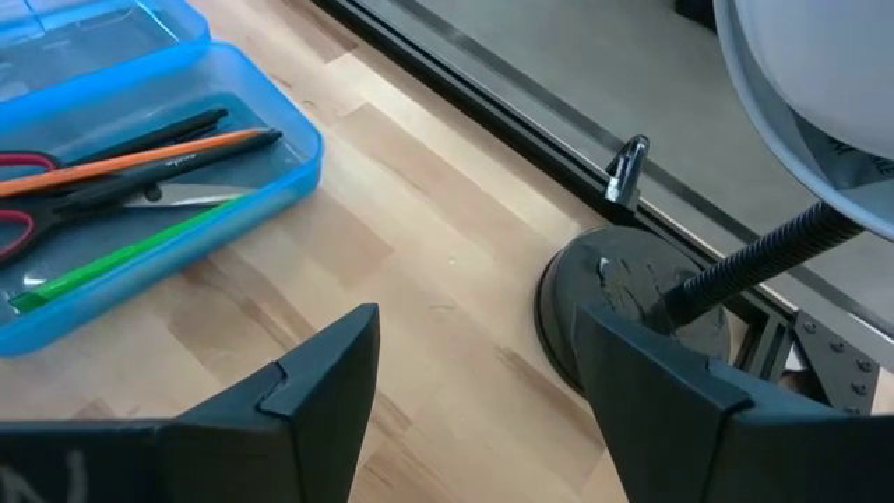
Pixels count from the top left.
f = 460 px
gripper translation to the orange pencil: Left 24.0 cm, then up 0.2 cm, then forward 16.4 cm.
lateral correction for the green pen: Left.
depth at the green pen: 23.3 cm.
